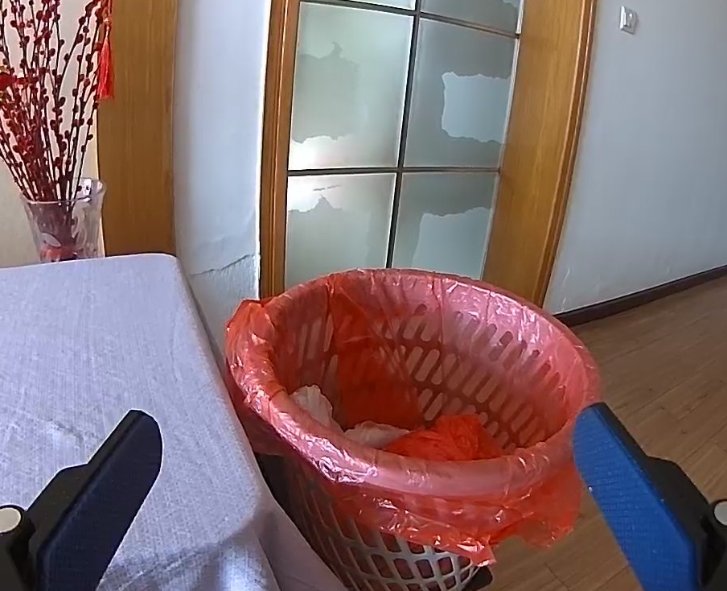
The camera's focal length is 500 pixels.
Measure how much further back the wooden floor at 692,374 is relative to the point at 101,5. 4 feet
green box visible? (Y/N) N
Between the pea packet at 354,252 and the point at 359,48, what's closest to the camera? I can't see the pea packet here.
